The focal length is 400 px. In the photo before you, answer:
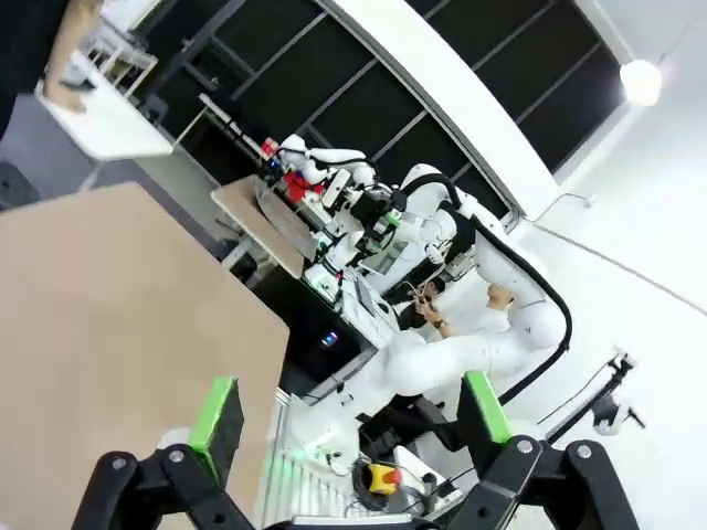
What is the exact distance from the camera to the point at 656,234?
110.53 inches

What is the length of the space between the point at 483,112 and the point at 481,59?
72.6 cm

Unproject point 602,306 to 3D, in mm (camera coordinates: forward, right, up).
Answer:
(2854, 2078, -277)

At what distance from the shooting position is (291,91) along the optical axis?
4.577 m

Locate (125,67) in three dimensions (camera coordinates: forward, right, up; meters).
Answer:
(3.237, -2.311, 2.094)

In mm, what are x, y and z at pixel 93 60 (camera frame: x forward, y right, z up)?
(2909, -2516, 2073)

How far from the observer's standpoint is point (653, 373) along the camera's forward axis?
2.049 meters

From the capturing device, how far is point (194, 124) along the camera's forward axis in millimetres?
4448

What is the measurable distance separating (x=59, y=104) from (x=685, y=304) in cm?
355.7

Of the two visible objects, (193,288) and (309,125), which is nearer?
(193,288)

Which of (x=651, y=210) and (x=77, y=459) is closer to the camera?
(x=77, y=459)

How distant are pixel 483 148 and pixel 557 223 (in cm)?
128.1

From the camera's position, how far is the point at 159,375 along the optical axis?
553mm

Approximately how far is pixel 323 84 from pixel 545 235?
3236 millimetres

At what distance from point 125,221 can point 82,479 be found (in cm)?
61.2

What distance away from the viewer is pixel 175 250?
0.882 metres

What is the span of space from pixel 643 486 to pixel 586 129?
4.712 m

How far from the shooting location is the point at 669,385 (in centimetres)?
187.7

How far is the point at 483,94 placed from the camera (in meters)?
4.386

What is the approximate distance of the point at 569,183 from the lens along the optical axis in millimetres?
4597

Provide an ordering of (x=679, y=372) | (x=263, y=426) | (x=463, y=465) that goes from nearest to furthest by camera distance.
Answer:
(x=263, y=426), (x=679, y=372), (x=463, y=465)

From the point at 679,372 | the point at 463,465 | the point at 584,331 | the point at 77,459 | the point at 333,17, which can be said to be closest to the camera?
the point at 77,459

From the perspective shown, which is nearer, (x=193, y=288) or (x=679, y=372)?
(x=193, y=288)
